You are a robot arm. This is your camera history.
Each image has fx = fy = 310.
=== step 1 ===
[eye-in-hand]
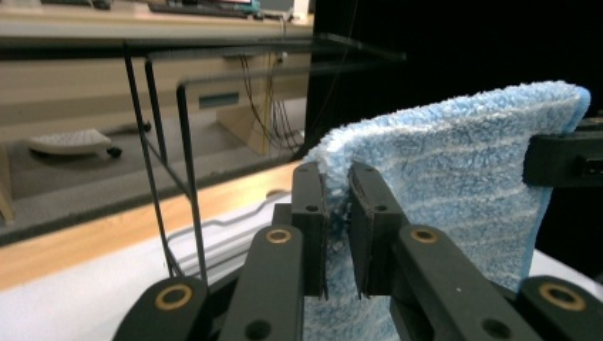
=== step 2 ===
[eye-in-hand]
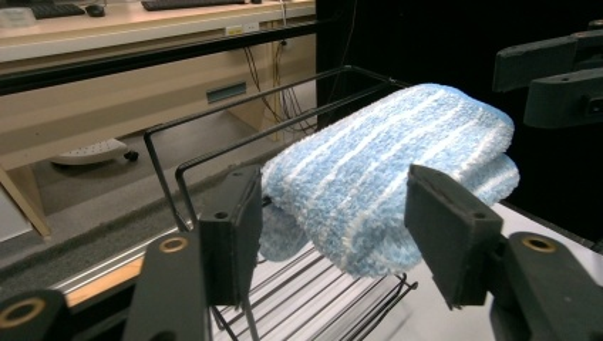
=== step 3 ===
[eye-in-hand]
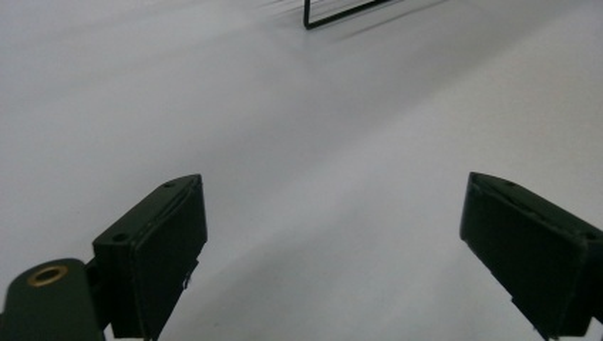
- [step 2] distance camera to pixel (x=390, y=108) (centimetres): 17.4
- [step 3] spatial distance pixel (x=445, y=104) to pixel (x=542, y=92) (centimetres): 7.9
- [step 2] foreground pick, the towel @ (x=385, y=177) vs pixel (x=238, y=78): towel @ (x=385, y=177)
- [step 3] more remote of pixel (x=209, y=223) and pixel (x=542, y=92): pixel (x=542, y=92)
